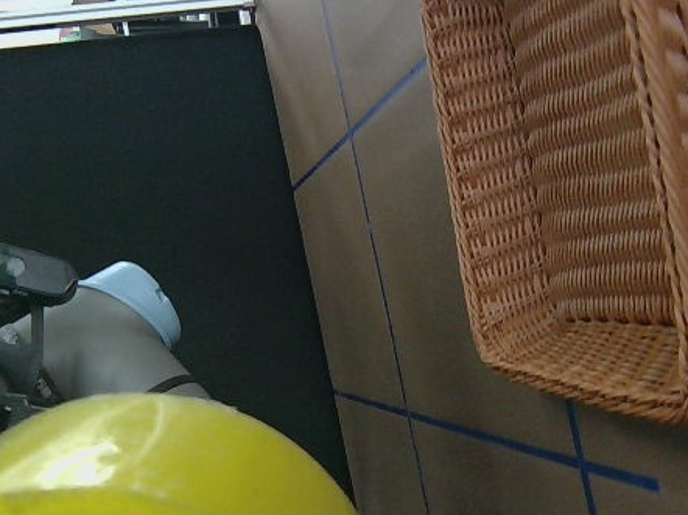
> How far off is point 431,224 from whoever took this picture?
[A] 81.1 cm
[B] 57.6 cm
[A] 81.1 cm
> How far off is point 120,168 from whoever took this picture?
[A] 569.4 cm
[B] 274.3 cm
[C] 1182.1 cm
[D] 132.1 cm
[D] 132.1 cm
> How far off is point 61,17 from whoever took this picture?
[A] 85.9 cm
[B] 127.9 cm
[B] 127.9 cm
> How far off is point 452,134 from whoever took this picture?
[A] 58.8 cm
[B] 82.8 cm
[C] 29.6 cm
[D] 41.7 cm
[A] 58.8 cm
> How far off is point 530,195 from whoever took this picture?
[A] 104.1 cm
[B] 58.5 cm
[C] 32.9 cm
[B] 58.5 cm
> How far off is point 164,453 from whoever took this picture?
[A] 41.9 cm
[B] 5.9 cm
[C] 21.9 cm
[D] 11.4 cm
[D] 11.4 cm
